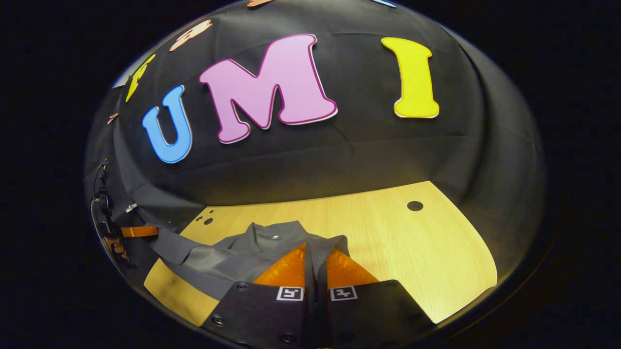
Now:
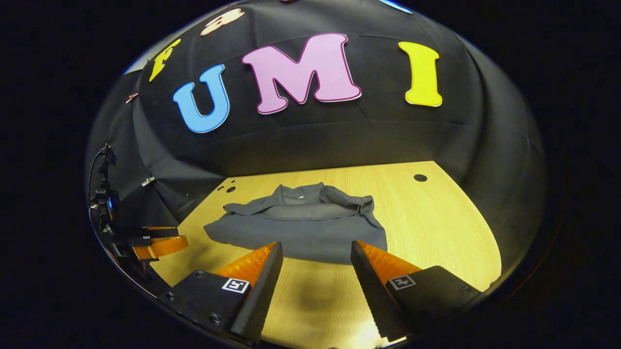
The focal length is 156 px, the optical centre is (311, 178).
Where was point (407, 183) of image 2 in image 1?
[399, 214]
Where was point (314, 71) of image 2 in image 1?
[277, 86]
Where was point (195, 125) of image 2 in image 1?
[164, 155]
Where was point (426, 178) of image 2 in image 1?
[421, 206]
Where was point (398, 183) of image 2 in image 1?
[388, 215]
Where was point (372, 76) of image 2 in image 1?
[351, 86]
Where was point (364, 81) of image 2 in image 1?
[341, 93]
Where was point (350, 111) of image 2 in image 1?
[325, 133]
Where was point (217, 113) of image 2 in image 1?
[181, 142]
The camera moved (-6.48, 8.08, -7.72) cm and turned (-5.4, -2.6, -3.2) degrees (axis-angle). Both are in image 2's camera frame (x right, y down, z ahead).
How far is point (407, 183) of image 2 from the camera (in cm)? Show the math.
Match in image 1: (399, 214)
Lens distortion: too large to triangulate
Depth ≈ 47.9 cm
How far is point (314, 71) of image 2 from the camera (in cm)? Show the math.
Match in image 1: (277, 86)
Lens distortion: too large to triangulate
Depth ≈ 37.2 cm
